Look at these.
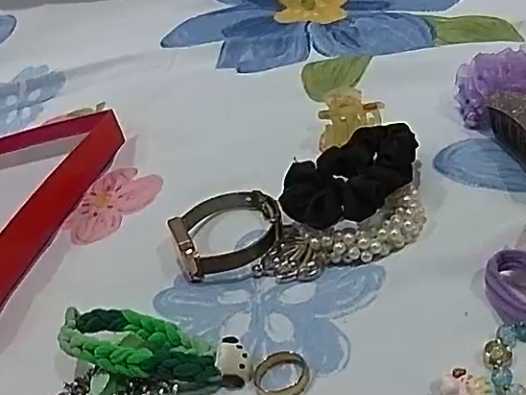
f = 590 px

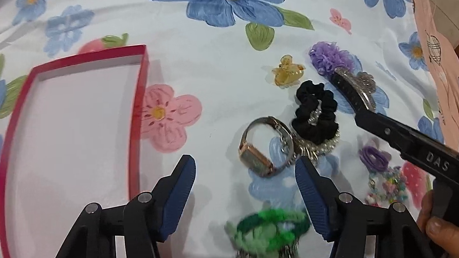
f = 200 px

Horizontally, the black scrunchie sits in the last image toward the right.
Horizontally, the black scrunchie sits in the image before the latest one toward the right.
